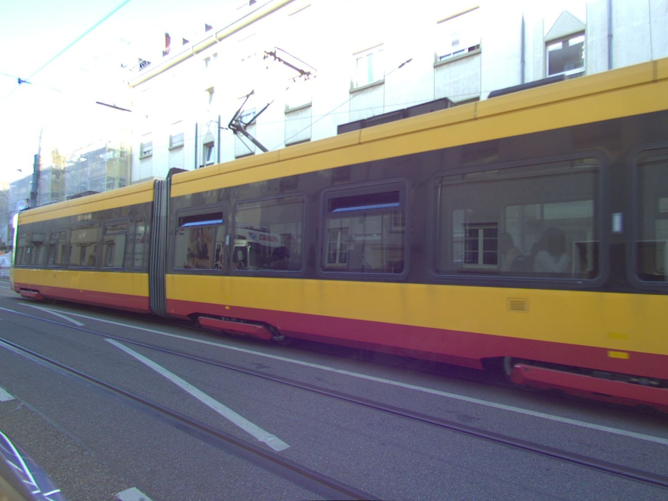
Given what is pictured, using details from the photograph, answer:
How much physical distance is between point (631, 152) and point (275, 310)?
5.02m

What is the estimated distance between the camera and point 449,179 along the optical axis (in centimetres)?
480

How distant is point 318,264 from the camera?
6.50 meters

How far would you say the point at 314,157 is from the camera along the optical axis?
6.33 meters

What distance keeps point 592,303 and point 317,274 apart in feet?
11.4

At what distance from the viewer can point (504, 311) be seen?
434cm

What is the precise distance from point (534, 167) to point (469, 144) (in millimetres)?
749

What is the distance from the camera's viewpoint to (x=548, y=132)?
13.4 feet

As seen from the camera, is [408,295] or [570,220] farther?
[408,295]

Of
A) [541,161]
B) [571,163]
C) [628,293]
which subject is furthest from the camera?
[541,161]

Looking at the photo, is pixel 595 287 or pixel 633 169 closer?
pixel 595 287

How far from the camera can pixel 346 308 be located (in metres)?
5.72

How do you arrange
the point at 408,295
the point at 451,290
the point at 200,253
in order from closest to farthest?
the point at 451,290, the point at 408,295, the point at 200,253

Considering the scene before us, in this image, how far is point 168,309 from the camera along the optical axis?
9.00m

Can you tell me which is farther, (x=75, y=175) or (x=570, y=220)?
(x=75, y=175)

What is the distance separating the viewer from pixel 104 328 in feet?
30.7

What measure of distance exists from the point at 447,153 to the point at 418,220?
251cm

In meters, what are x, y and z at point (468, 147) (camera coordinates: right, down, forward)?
(1.55, -1.15, 4.74)

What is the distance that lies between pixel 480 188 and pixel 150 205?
7.82m

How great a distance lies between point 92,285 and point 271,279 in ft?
23.7

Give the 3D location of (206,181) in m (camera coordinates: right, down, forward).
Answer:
(-2.46, -1.30, 8.13)

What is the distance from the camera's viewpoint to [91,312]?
1258 cm

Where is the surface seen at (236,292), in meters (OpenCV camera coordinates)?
(-1.69, 0.70, 7.32)
